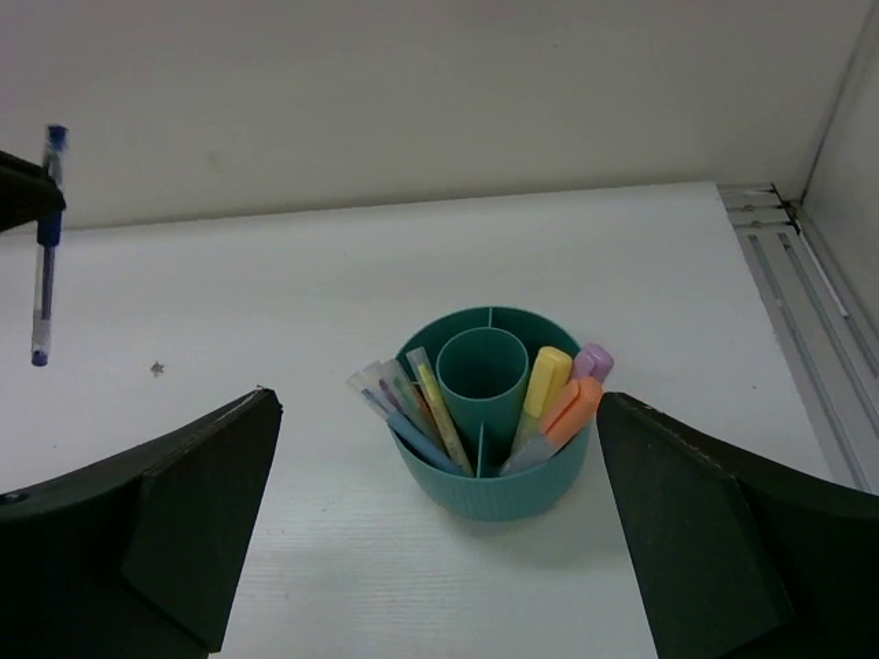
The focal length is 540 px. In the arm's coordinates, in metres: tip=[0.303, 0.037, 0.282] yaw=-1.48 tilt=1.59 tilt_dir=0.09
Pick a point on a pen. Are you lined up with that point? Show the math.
Pen: pixel (56, 133)
Spot straight below the gripper: (506, 640)
Error right in the image ≈ -0.182 m
Error up in the image ≈ 0.158 m
Image right, in the arm's axes = (cos(yaw), sin(yaw)) = (cos(-1.48), sin(-1.48)) = (0.091, -0.996)
Image up, in the arm's axes = (-sin(yaw), cos(yaw)) = (0.996, 0.091)
Move = error right × image right + error up × image up = -0.182 × (0.091, -0.996) + 0.158 × (0.996, 0.091) = (0.141, 0.196) m
New position = tip + move = (0.303, 0.037) + (0.141, 0.196) = (0.444, 0.233) m
Length of the move = √(0.141² + 0.196²) = 0.241 m
Lined up (within 0.02 m)? 0.241 ≥ 0.02, so no
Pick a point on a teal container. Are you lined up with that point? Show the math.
Teal container: pixel (481, 350)
Spot straight below the gripper: (506, 640)
Error right in the image ≈ 0.002 m
Error up in the image ≈ 0.168 m
Image right, in the arm's axes = (cos(yaw), sin(yaw)) = (cos(-1.48), sin(-1.48)) = (0.091, -0.996)
Image up, in the arm's axes = (-sin(yaw), cos(yaw)) = (0.996, 0.091)
Move = error right × image right + error up × image up = 0.002 × (0.091, -0.996) + 0.168 × (0.996, 0.091) = (0.168, 0.013) m
New position = tip + move = (0.303, 0.037) + (0.168, 0.013) = (0.471, 0.050) m
Length of the move = √(0.168² + 0.013²) = 0.169 m
Lined up (within 0.02 m)? 0.169 ≥ 0.02, so no
